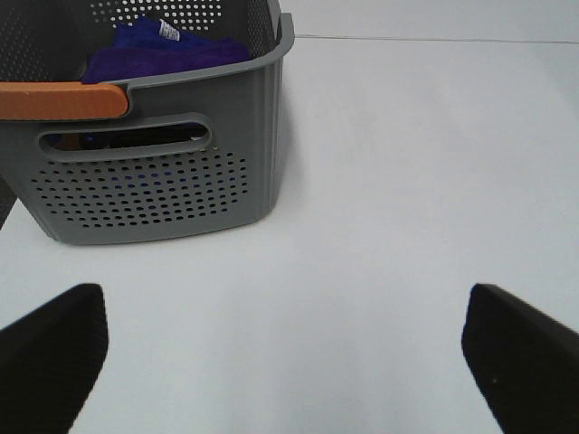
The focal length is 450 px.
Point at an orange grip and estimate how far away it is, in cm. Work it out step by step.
Pixel: (63, 100)
Endpoints: (63, 82), (64, 119)
Apparent size = √((64 − 63)² + (119 − 82)²) = 37 px
Physical size ≈ 2.3 cm
Depth = focal length × physical size ÷ apparent size = 450 × 2.3 ÷ 37 = 28.0 cm
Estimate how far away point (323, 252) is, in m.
0.42
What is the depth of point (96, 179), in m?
0.34
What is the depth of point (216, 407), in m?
0.33
